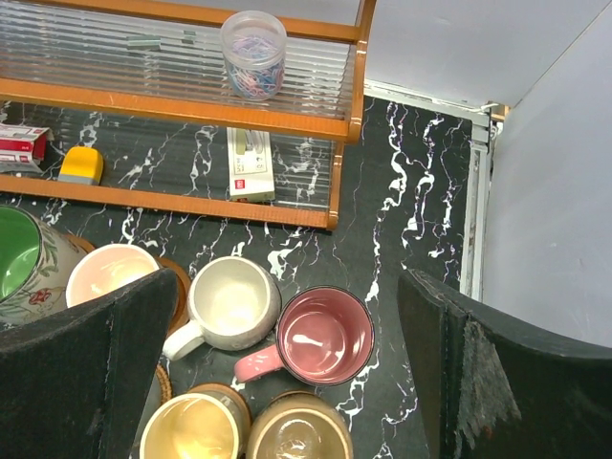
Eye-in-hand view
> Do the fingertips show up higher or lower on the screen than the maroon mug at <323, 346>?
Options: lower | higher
higher
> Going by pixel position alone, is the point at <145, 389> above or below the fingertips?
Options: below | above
below
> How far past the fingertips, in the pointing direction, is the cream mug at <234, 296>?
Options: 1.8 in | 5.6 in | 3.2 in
5.6 in
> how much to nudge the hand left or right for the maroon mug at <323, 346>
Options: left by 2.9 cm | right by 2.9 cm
right by 2.9 cm
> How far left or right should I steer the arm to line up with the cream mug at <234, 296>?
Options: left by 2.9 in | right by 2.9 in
left by 2.9 in
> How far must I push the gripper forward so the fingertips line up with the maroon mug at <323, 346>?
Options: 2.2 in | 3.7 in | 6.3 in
3.7 in
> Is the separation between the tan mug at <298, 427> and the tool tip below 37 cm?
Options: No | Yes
Yes
